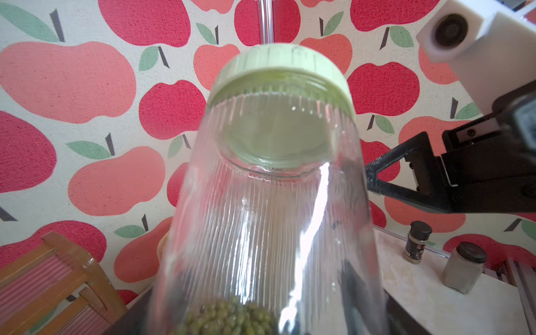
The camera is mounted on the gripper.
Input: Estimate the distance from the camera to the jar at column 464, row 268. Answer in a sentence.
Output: I'd estimate 0.401 m.
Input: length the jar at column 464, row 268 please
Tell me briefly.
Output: Approximately 0.110 m.
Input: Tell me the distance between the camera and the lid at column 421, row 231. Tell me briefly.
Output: Approximately 0.454 m.
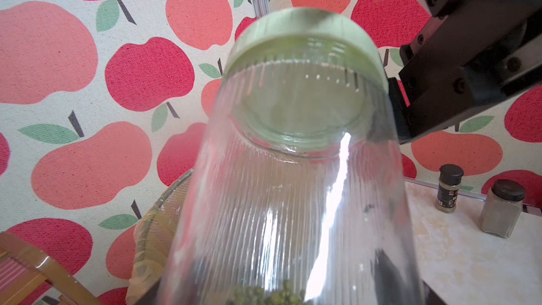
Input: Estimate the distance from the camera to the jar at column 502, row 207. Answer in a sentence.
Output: I'd estimate 0.396 m.
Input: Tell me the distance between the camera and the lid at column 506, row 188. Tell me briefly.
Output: Approximately 0.391 m.
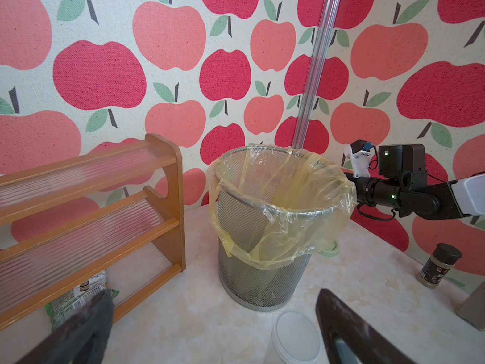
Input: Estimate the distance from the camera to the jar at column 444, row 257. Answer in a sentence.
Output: I'd estimate 0.467 m.
